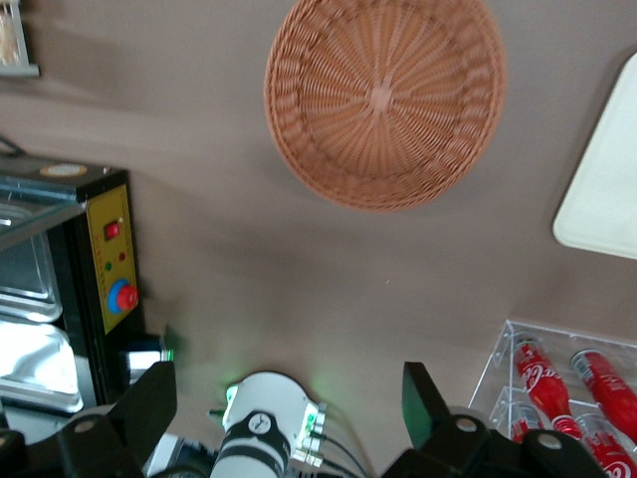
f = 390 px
Along the approach axis only, how far from the fingertips to the round reddish-brown wicker basket at column 385, row 89?
Answer: 15.1 inches.
In this picture, the round reddish-brown wicker basket at column 385, row 89 is left of the gripper or right?
Answer: Right.
In the wrist-mounted camera's picture, how far above or below the tool's aim does the round reddish-brown wicker basket at column 385, row 89 appear?
Answer: Up: 7.7 inches.
